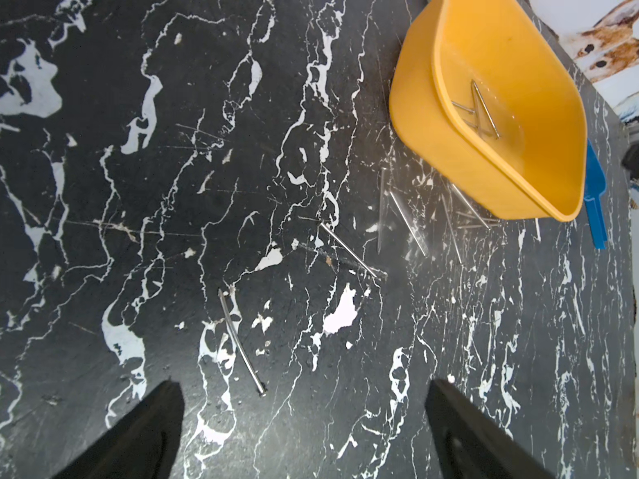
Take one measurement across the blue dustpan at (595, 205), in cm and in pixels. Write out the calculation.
True size ≈ 14.9 cm
Opposite edges: (594, 151), (597, 248)
Apparent size = sqrt((597 - 594)^2 + (248 - 151)^2) = 97 px
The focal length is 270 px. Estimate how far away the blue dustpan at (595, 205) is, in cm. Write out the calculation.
Depth = focal length * true size / apparent size = 270 * 14.9 / 97 = 41.5 cm
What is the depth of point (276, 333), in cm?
19.6
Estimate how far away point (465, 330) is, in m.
0.288
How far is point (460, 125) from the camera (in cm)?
20.8
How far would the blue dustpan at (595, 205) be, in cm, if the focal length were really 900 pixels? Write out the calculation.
Depth = focal length * true size / apparent size = 900 * 14.9 / 97 = 138.2 cm
